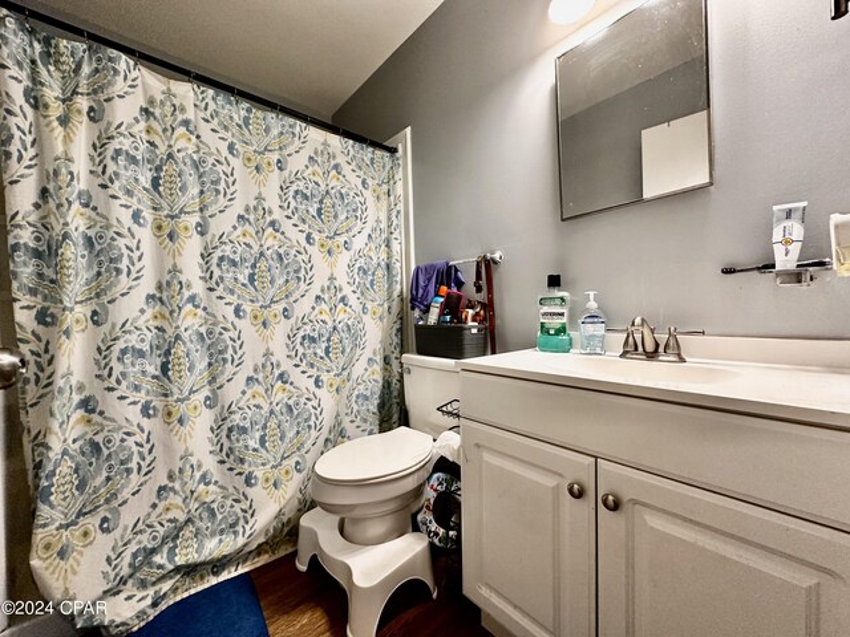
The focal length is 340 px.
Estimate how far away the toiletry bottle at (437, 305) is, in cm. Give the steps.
Edges: (443, 285), (430, 325)
Actual span ≈ 18.1 cm
Span in pixels = √((443 - 430)² + (325 - 285)²) = 42 px
Distance from the camera = focal length · actual span / span in pixels = 340 · 18.1 / 42 = 146.5 cm
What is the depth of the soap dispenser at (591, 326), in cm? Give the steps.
Edges: (592, 290), (592, 354)
Actual span ≈ 19.8 cm
Span in pixels = 354 - 290 = 64 px
Distance from the camera = focal length · actual span / span in pixels = 340 · 19.8 / 64 = 105.2 cm
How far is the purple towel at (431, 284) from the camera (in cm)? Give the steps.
Edges: (410, 284), (464, 284)
Actual span ≈ 25.0 cm
Span in pixels = 464 - 410 = 54 px
Distance from the camera = focal length · actual span / span in pixels = 340 · 25.0 / 54 = 157.4 cm
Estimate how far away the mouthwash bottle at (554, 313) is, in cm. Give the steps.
Edges: (554, 274), (554, 352)
Actual span ≈ 26.0 cm
Span in pixels = 352 - 274 = 78 px
Distance from the camera = focal length · actual span / span in pixels = 340 · 26.0 / 78 = 113.3 cm
